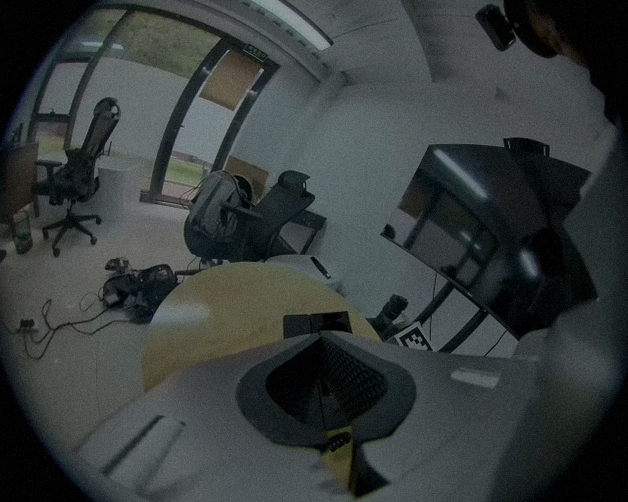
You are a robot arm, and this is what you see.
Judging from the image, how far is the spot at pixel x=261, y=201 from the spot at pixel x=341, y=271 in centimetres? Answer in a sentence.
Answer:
distance from the spot at pixel x=261, y=201 to the spot at pixel x=341, y=271 is roughly 89.2 cm
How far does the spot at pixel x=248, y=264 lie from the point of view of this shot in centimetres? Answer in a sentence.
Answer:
From where the picture was taken, the spot at pixel x=248, y=264 is about 43.3 cm away.
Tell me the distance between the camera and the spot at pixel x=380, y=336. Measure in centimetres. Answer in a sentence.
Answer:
The range from the camera to the spot at pixel x=380, y=336 is 57.4 cm.
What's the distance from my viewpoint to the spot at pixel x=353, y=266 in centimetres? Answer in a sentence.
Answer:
From the viewpoint of this photo, the spot at pixel x=353, y=266 is 118.8 cm away.
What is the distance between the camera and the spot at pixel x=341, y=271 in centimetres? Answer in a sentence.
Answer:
The range from the camera to the spot at pixel x=341, y=271 is 125.4 cm.
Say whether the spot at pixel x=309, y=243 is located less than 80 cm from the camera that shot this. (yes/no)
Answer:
no
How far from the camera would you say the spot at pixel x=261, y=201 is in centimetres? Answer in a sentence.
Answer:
The distance between the lens and the spot at pixel x=261, y=201 is 112.7 cm.
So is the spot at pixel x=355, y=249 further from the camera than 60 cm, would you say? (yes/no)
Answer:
yes
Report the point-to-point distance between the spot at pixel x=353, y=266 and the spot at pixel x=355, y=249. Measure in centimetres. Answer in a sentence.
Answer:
The 3D distance between the spot at pixel x=353, y=266 and the spot at pixel x=355, y=249 comes to 13.8 cm.
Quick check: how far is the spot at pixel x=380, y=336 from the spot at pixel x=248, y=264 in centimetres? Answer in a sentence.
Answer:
The segment joining the spot at pixel x=380, y=336 and the spot at pixel x=248, y=264 has a length of 61.8 cm.
